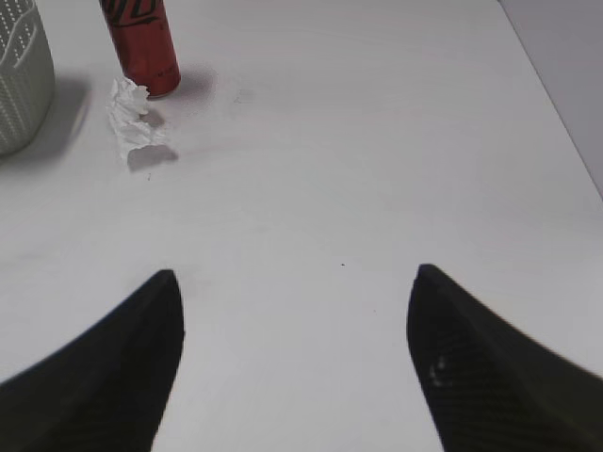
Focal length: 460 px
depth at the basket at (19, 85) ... 43 cm.
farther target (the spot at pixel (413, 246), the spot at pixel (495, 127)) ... The spot at pixel (495, 127).
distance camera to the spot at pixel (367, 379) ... 33 cm.
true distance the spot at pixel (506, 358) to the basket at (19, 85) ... 48 cm.
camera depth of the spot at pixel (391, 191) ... 44 cm.
